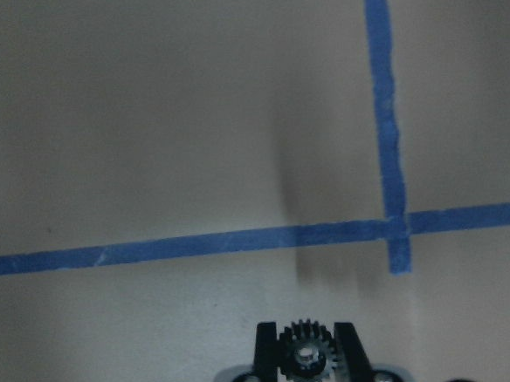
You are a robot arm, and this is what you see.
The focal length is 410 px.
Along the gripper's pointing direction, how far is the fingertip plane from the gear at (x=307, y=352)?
0.3 inches
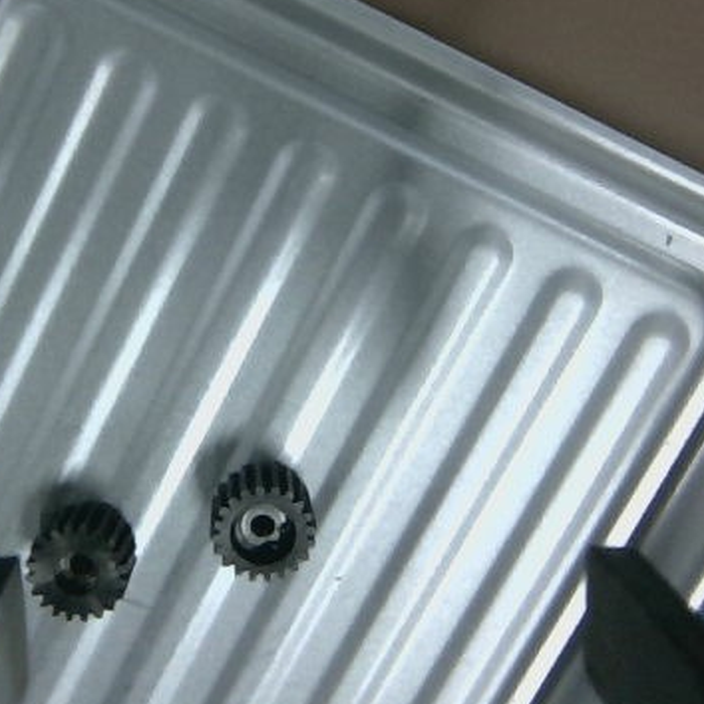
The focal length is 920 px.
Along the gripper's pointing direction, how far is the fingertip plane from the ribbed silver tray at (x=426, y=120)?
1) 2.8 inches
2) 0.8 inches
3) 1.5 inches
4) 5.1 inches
3
